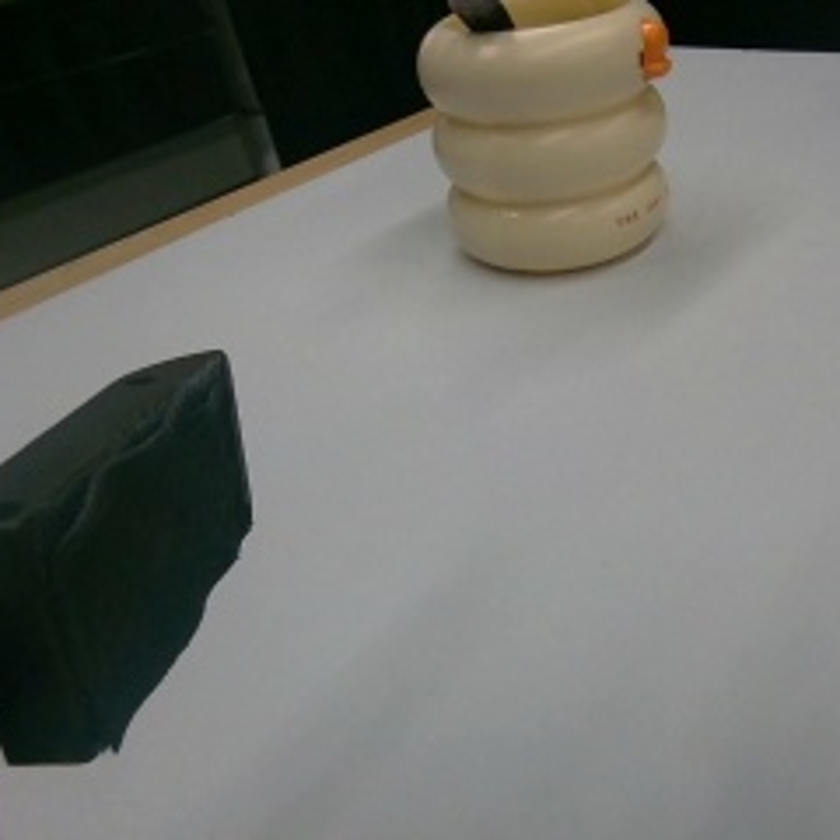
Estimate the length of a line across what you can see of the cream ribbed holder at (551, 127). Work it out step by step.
Physical size ≈ 9.6 cm
Opposite edges: (434, 149), (661, 131)
Apparent size = √((661 − 434)² + (149 − 131)²) = 228 px
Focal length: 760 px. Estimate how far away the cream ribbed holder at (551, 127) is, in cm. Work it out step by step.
Distance = focal length × physical size / apparent size = 760 × 9.6 / 228 = 32.0 cm
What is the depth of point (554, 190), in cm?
31.3
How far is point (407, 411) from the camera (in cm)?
27.3
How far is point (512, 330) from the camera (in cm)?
31.0
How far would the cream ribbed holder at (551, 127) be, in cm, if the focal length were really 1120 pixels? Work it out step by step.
Distance = focal length × physical size / apparent size = 1120 × 9.6 / 228 = 47.2 cm
